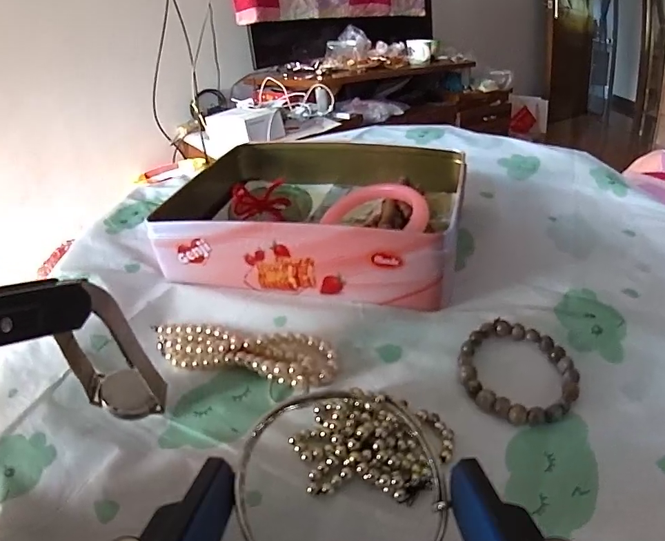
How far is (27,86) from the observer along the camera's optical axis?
1.018m

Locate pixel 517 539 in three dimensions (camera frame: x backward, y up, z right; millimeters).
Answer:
(-66, -52, 38)

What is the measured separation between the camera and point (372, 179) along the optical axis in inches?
14.16

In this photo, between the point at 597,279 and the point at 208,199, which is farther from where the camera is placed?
the point at 208,199

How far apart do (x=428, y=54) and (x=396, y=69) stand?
186mm

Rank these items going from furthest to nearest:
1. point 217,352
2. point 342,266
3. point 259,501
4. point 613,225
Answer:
point 613,225 > point 342,266 > point 217,352 > point 259,501

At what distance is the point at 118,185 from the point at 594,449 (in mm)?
1563

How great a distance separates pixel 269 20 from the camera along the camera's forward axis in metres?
1.266

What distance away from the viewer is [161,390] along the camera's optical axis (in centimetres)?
17.3

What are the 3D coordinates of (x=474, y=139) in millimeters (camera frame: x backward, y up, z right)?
(-452, 157, 159)

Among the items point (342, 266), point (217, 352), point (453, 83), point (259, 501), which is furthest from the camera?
point (453, 83)

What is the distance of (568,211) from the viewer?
318mm

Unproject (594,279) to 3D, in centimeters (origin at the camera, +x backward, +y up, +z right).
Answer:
(-24.1, 0.2, 17.2)

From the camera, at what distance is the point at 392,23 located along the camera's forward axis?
158.0 cm

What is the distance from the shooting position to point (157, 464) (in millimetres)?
156

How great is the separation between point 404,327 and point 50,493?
0.639 feet

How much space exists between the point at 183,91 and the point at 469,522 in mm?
1577

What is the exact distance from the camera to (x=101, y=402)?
167 mm

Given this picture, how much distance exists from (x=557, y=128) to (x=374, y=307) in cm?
324.3

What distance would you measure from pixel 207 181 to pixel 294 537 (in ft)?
0.911

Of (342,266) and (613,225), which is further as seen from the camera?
(613,225)

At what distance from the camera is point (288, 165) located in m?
0.374
